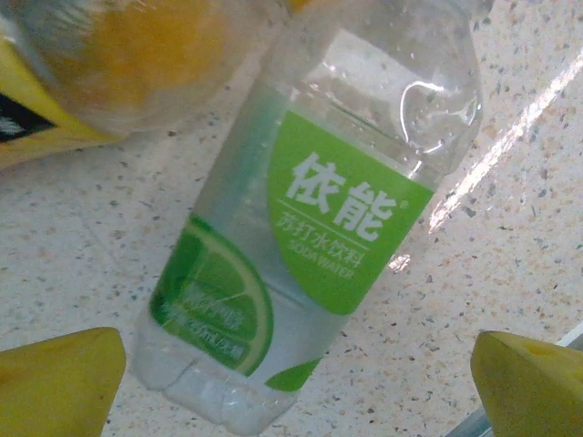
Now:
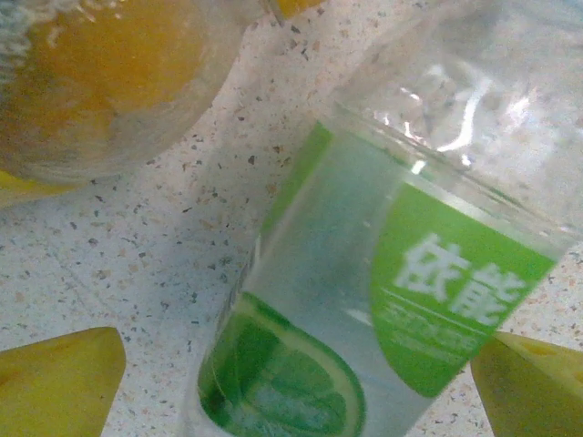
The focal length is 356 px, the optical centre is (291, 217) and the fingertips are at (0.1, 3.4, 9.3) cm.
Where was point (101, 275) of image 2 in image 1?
[117, 235]
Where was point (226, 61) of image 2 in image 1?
[243, 49]
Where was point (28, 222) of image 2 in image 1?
[60, 183]
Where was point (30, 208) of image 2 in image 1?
[64, 170]
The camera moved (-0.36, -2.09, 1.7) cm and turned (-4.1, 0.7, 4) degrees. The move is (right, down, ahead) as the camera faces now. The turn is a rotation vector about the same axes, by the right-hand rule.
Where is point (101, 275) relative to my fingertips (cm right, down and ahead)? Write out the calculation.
Match in image 1: (117, 235)
Lens distortion: small
Corrected for the turn = (117, 235) rotated by (4.1, -0.7, -4) degrees = (113, 222)
Shift in y = 222 - 275 = -53 px
Pixels from centre = 222 - 217 = 5 px
Depth = (focal length · move down - pixels from centre · move ahead) / shift = (356 · (-2.09) - 5 · 1.7) / (-53) = (-744.04 - 8.5) / (-53) = -752.54 / (-53) = 14.2 cm
Right of the camera = (x - centre x) · depth / focal length = (101 - 291) · 14.2 / 356 = -7.6 cm
Down from the camera = (y - centre y) · depth / focal length = (275 - 217) · 14.2 / 356 = 2.3 cm
Offset = (right, down, depth) - fingertips = (-7.6, 2.3, 14.2) - (0.1, 3.4, 9.3) = (-7.7, -1.1, 4.9) cm
If I closed now, would that point be between the fingertips? no
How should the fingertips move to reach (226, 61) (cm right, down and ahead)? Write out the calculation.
Match in image 1: (243, 49)
Lens distortion: small
Corrected for the turn = (243, 49) rotated by (4.1, -0.7, -4) degrees = (224, 20)
Shift in y = 20 - 61 = -41 px
Pixels from centre = 20 - 217 = -197 px
Depth = (focal length · move down - pixels from centre · move ahead) / shift = (356 · (-2.09) - (-197) · 1.7) / (-41) = (-744.04 - (-334.9)) / (-41) = -409.14 / (-41) = 10.0 cm
Right of the camera = (x - centre x) · depth / focal length = (226 - 291) · 10.0 / 356 = -1.8 cm
Down from the camera = (y - centre y) · depth / focal length = (61 - 217) · 10.0 / 356 = -4.4 cm
Offset = (right, down, depth) - fingertips = (-1.8, -4.4, 10.0) - (0.1, 3.4, 9.3) = (-1.9, -7.8, 0.7) cm
If I closed now, would that point be between the fingertips? no
